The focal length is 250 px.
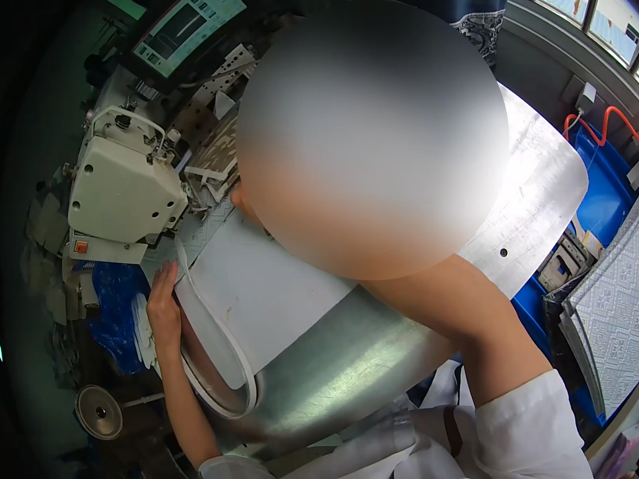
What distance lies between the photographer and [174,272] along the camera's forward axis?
0.41 m

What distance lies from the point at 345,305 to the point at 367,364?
15.0 centimetres

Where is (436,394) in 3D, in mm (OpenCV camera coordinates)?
(227, 312, 378)

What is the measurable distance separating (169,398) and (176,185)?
1.164 feet

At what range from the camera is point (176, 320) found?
1.268 ft

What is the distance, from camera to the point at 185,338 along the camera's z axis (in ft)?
1.35

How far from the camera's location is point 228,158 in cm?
37.9

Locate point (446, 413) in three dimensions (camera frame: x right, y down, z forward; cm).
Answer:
(16.2, 23.2, 23.3)

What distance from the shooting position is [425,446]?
0.567ft

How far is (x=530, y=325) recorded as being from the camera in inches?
10.19

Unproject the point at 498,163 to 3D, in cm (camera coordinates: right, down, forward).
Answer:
(46.3, -20.7, 49.7)

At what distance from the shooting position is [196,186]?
1.312ft

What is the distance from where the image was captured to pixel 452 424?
0.21 m

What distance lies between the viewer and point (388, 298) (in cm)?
23.0
